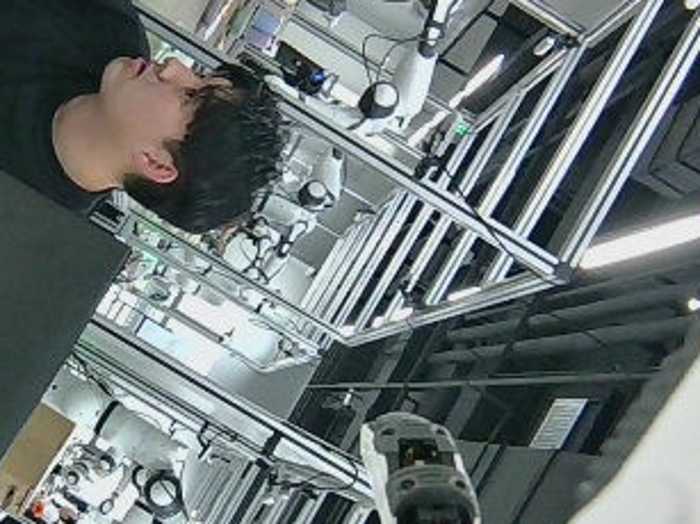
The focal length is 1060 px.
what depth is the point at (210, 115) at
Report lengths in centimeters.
131.3 cm
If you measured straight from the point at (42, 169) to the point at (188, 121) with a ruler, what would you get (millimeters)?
251 mm
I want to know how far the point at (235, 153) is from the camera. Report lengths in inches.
52.2 in
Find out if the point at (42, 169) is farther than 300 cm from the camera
No
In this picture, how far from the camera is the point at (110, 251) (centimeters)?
72.9 cm
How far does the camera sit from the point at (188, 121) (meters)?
1.325 m
